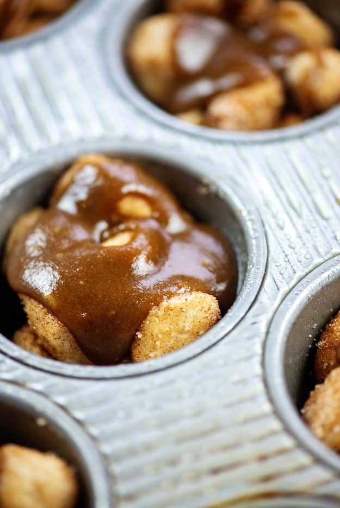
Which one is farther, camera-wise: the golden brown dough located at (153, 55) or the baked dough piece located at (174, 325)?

golden brown dough

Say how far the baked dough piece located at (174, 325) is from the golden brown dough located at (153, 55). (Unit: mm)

101

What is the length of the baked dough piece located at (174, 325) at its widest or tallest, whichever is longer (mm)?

25

